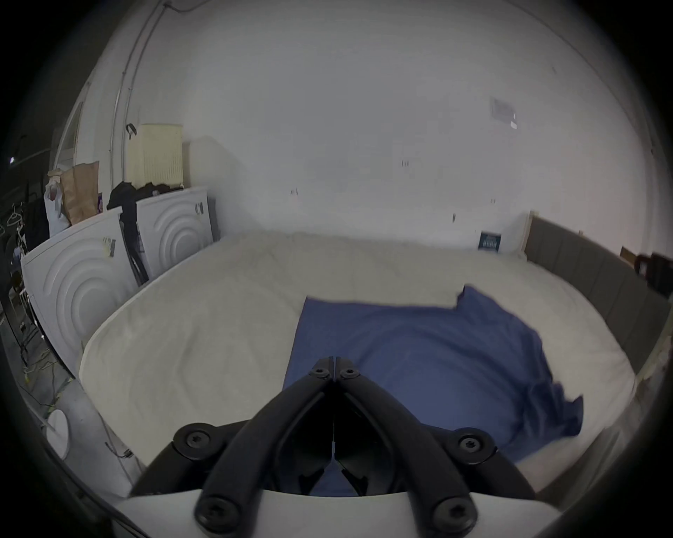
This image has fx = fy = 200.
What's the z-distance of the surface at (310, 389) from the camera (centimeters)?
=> 7 centimeters
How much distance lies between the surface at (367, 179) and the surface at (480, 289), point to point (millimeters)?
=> 811 millimeters
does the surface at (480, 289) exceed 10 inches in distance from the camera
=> Yes
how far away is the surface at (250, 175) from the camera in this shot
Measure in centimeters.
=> 112 centimeters
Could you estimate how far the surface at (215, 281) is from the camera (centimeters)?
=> 61 centimeters
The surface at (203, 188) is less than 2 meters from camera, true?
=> Yes
